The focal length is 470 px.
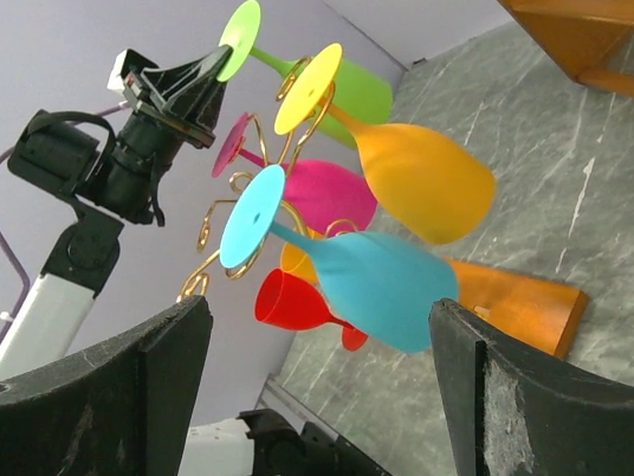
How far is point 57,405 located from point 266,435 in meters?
0.55

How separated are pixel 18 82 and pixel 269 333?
583 millimetres

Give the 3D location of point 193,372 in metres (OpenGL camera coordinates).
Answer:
(-0.035, -0.039, -0.134)

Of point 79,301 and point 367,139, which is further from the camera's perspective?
point 79,301

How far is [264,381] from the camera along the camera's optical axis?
91.5 cm

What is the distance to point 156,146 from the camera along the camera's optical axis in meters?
0.47

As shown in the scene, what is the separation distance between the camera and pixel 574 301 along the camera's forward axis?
0.44 m

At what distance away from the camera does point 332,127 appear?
1.233 feet

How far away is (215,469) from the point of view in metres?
0.54

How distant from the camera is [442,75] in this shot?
87.2 cm

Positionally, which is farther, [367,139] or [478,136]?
[478,136]

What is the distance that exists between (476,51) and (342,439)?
2.241 ft

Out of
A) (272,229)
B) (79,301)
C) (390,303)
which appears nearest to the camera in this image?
(272,229)

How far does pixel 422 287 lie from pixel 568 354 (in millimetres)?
215

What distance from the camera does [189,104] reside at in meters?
0.44

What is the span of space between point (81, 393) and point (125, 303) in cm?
77.6

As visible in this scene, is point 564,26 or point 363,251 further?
point 564,26

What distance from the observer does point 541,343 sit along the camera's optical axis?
451 millimetres

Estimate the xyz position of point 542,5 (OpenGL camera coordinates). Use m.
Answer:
(0.225, 0.232, -0.457)

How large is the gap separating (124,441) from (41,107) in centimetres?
78.5

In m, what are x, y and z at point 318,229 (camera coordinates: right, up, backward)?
(0.002, 0.010, -0.514)

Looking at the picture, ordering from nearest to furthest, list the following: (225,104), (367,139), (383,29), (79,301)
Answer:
(367,139) → (79,301) → (225,104) → (383,29)

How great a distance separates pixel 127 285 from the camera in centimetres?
79.4
